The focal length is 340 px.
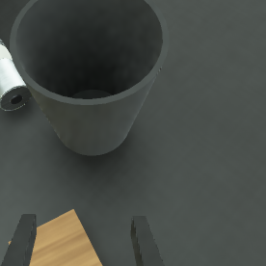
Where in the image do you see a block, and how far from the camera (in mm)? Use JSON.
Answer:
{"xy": [61, 260], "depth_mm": 181}

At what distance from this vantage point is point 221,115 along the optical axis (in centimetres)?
25.6

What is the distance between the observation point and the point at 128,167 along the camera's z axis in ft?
0.763

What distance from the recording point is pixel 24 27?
0.173 meters

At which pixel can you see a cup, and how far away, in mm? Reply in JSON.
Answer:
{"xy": [90, 58], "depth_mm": 227}

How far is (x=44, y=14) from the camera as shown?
18.4 centimetres

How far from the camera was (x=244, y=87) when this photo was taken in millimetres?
268

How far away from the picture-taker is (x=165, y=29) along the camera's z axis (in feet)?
0.565

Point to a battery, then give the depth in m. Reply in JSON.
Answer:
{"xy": [0, 73], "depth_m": 0.226}

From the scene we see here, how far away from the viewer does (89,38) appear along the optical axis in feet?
0.701
